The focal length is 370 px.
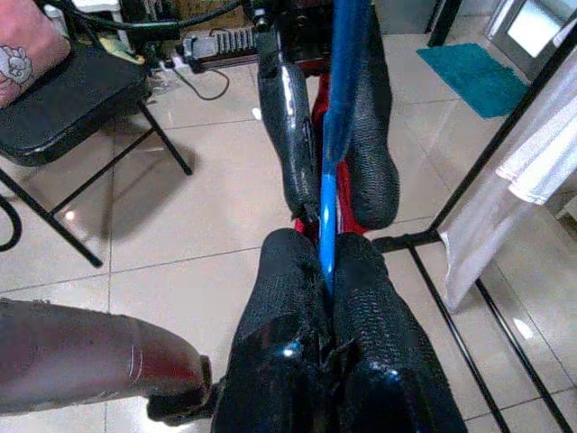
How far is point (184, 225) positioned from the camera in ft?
3.397

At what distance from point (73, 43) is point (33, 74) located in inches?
6.71

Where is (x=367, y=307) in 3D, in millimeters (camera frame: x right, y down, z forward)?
(15, 17, 65)

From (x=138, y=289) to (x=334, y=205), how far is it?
3.048ft

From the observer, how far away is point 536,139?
0.518 m

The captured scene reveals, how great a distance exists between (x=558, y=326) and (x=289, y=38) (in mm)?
1160

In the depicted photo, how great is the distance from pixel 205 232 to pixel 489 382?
0.812 m

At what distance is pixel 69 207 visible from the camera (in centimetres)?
103.7

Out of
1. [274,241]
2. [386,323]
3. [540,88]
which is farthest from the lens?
[540,88]

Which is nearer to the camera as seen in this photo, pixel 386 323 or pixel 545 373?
pixel 386 323

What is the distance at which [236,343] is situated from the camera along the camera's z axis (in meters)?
0.064

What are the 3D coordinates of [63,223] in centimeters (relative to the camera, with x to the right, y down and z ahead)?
(-62.0, 2.8, 100.5)

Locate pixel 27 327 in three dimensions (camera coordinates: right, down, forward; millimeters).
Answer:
(-202, 89, 281)

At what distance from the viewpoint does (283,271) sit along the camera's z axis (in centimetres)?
7.3

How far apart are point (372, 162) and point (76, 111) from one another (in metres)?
0.899

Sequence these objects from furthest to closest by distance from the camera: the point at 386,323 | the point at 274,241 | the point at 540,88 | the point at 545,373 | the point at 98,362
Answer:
1. the point at 545,373
2. the point at 540,88
3. the point at 98,362
4. the point at 274,241
5. the point at 386,323

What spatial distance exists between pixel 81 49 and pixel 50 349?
3.054 feet

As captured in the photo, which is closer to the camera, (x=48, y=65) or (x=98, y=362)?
(x=98, y=362)

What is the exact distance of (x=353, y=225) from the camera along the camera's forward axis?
121 mm

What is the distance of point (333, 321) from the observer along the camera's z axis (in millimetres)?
70

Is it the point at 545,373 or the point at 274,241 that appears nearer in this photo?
the point at 274,241

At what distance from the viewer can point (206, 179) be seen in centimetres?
114.5

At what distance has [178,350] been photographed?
45.9 centimetres
